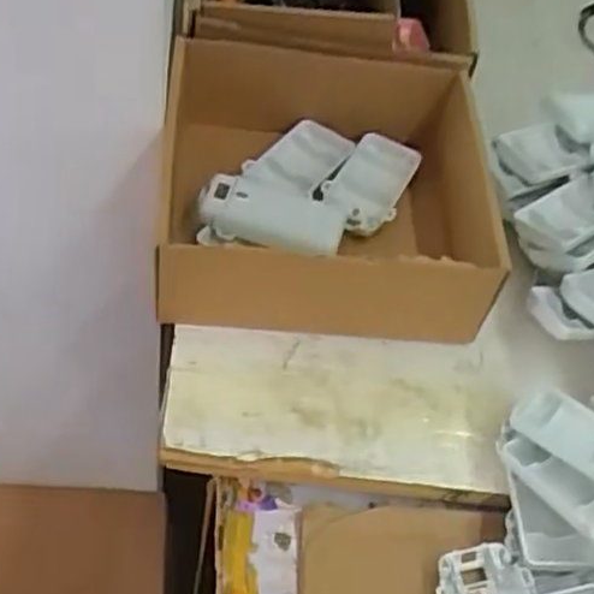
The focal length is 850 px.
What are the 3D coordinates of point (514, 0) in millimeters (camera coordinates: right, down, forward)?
(187, -251, 790)

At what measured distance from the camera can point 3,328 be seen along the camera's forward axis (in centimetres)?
63.2

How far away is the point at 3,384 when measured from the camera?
67.8cm

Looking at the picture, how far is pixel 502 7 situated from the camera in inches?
30.72

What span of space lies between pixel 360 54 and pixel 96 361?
0.986 feet

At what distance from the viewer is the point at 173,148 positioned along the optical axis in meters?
0.639

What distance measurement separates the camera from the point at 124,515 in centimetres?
86.8

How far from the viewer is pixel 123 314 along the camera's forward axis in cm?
63.9

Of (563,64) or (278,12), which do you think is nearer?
(278,12)

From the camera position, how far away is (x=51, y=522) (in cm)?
85.0

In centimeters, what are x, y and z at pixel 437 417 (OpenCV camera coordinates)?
(8.5, 7.4, 51.3)

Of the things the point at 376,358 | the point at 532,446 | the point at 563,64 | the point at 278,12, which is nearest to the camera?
the point at 532,446

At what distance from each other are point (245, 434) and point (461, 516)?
13.4 cm

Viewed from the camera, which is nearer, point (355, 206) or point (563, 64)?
point (355, 206)

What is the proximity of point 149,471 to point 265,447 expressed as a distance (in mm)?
407

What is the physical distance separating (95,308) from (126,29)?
0.244m

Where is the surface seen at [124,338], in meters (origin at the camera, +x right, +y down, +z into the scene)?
(-0.135, 0.033, 0.660)

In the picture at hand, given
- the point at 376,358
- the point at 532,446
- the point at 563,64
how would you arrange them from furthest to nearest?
the point at 563,64 → the point at 376,358 → the point at 532,446

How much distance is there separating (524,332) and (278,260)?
18.5 cm

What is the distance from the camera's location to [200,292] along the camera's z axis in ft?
1.633

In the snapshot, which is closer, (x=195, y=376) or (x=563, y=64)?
(x=195, y=376)

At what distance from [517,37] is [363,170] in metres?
0.237

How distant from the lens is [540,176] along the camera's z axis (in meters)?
0.585
